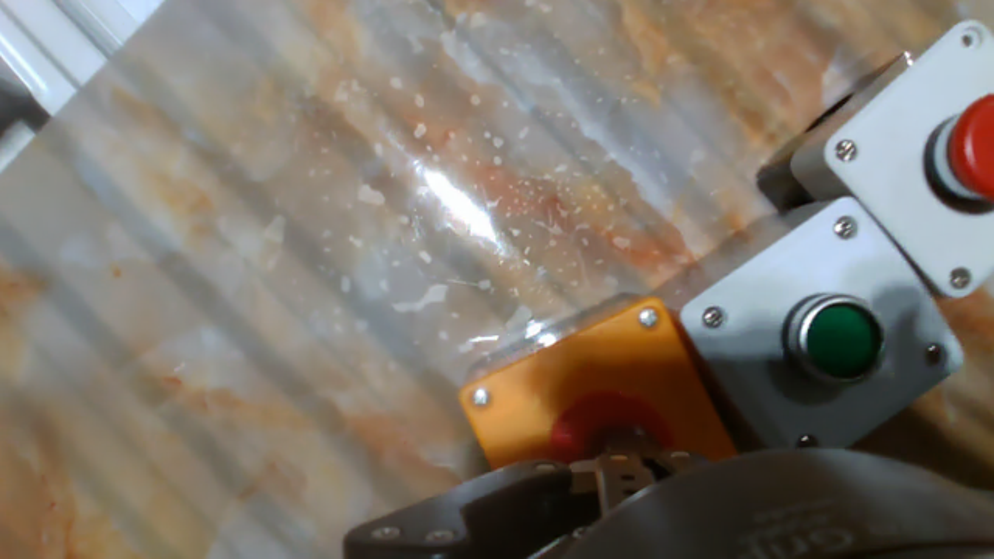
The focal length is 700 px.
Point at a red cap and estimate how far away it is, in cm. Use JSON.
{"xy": [971, 140], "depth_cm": 21.5}
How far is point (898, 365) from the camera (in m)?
0.233
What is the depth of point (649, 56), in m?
0.307
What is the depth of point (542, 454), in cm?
23.8
